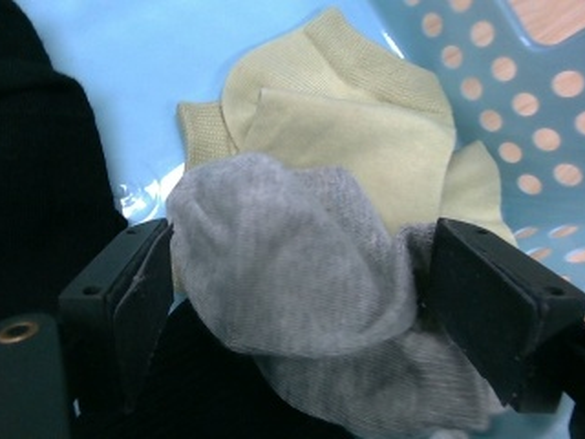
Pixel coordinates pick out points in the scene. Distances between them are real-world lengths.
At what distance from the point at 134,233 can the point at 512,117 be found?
0.472 feet

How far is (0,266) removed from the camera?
11.3 centimetres

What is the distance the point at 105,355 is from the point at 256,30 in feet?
0.454

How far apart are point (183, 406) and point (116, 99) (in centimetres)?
10.8

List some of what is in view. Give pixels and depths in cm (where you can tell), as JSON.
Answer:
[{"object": "grey sock", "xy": [289, 266]}, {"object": "pale yellow sock", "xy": [348, 117], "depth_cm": 14.6}]

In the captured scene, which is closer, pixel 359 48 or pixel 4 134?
pixel 4 134

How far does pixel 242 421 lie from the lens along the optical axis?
0.121 meters

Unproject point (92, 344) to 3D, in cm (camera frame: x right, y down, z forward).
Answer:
(-3.4, 2.1, 6.4)

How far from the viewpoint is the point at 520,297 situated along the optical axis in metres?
0.069

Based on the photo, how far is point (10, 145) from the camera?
109mm

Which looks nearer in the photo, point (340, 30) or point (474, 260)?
point (474, 260)

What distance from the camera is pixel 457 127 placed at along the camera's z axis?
176 millimetres

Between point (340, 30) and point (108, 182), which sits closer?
point (108, 182)

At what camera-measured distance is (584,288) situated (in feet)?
0.374

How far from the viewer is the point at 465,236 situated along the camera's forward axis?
87 millimetres

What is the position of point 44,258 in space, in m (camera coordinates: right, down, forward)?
(-0.078, 0.012, 0.118)

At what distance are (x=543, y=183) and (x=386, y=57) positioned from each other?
7.9 centimetres

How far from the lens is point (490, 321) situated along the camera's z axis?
77 mm
